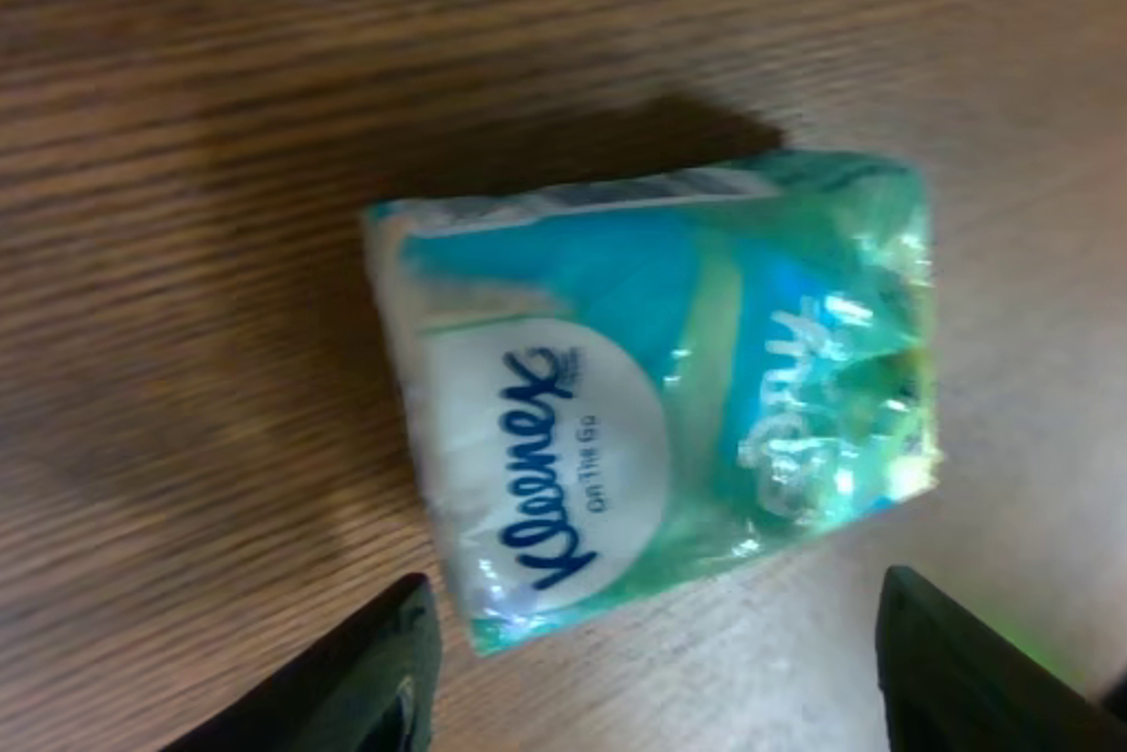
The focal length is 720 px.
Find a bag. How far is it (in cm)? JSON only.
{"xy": [657, 330], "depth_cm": 7.8}
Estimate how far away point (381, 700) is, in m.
0.077
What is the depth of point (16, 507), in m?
0.080
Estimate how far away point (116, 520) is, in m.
0.085
